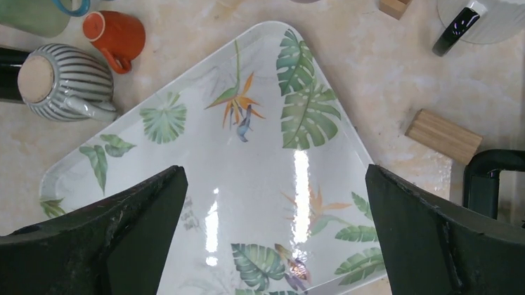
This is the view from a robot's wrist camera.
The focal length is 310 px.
Which side of the frame, left or right, is free of the mug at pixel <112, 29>? Format: JSON
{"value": "right"}
If an object sitting exactly at the photo's centre swapped places with the mug, which way would the mug move, left or right? Format: JSON
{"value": "right"}
Compared with the left side of the image, does the right side show more or less of the wooden block at pixel <433, 131>? Format: JSON
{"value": "more"}
If a marble started at the wooden block at pixel <433, 131> and rolled straight toward the left edge of the photo, would it cross the photo's centre line? Format: JSON
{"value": "yes"}
